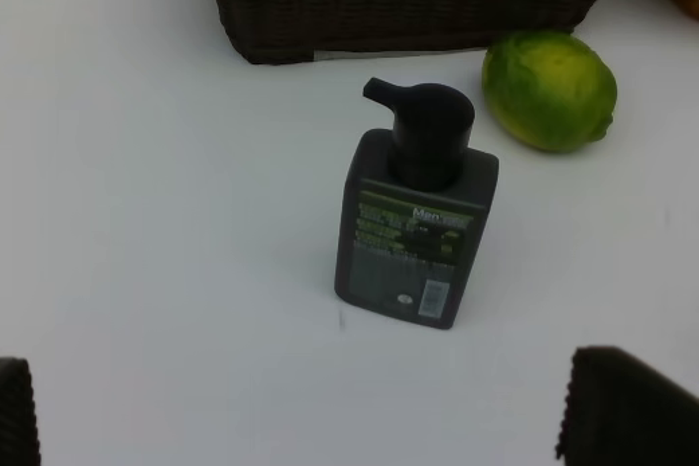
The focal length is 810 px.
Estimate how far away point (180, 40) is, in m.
0.553
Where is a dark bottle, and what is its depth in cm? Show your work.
Position in the image: (420, 191)
Edge pixels: (345, 187), (487, 215)
Apparent size = sqrt((487 - 345)^2 + (215 - 187)^2) = 145 px
True size: about 6.1 cm
Distance = focal length * true size / apparent size = 810 * 6.1 / 145 = 34.1 cm
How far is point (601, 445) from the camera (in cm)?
11.1
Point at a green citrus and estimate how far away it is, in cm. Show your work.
Position in the image: (552, 90)
Edge pixels: (550, 32), (550, 151)
Apparent size = 151 - 32 = 119 px
True size: about 6.9 cm
Distance = focal length * true size / apparent size = 810 * 6.9 / 119 = 47.0 cm
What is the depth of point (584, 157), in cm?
48.9
